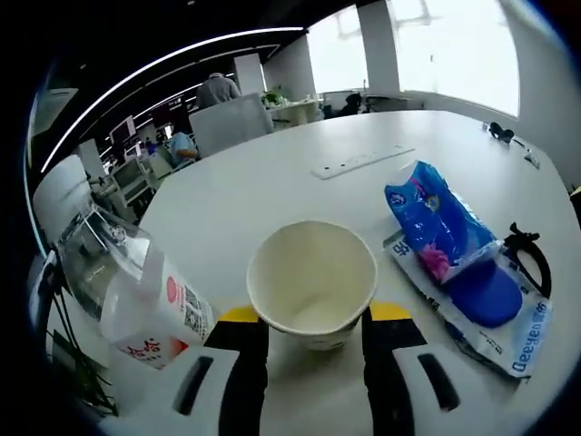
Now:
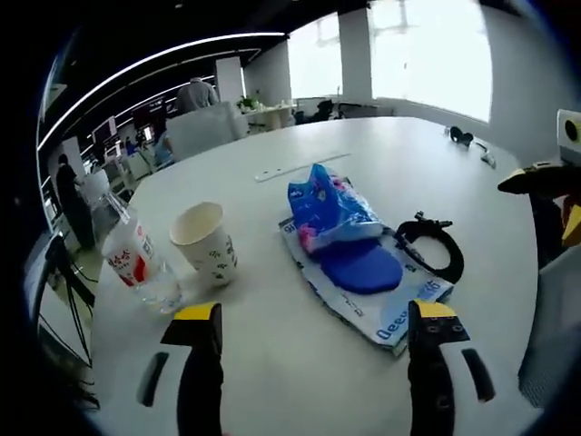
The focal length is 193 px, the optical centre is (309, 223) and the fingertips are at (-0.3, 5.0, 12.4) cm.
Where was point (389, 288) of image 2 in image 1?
[514, 315]
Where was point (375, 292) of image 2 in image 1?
[504, 322]
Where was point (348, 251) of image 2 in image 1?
[475, 277]
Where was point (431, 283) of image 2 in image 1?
[540, 305]
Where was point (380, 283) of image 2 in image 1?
[509, 312]
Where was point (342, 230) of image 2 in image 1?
[483, 255]
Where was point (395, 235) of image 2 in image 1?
[505, 253]
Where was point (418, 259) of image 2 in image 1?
[533, 280]
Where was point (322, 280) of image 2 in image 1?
[459, 317]
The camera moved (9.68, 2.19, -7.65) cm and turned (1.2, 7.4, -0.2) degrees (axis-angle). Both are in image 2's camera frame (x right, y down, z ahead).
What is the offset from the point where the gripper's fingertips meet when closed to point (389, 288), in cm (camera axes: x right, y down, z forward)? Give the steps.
In image 1: (514, 315)
Lens distortion: too large to triangulate
Depth ≈ 18.1 cm
Right of the camera ≈ 8.4 cm
Down from the camera ≈ 6.8 cm
From the fingertips = (right, down, depth) - fingertips = (8.4, 6.8, 18.1) - (-0.3, 5.0, 12.4) = (8.7, 1.8, 5.7) cm
Is that point where the fingertips would close? no
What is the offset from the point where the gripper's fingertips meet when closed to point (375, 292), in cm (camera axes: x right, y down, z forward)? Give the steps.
In image 1: (504, 322)
Lens distortion: too large to triangulate
Depth ≈ 18.0 cm
Right of the camera ≈ 6.7 cm
Down from the camera ≈ 7.0 cm
From the fingertips = (right, down, depth) - fingertips = (6.7, 7.0, 18.0) - (-0.3, 5.0, 12.4) = (7.0, 2.0, 5.6) cm
Is that point where the fingertips would close? no
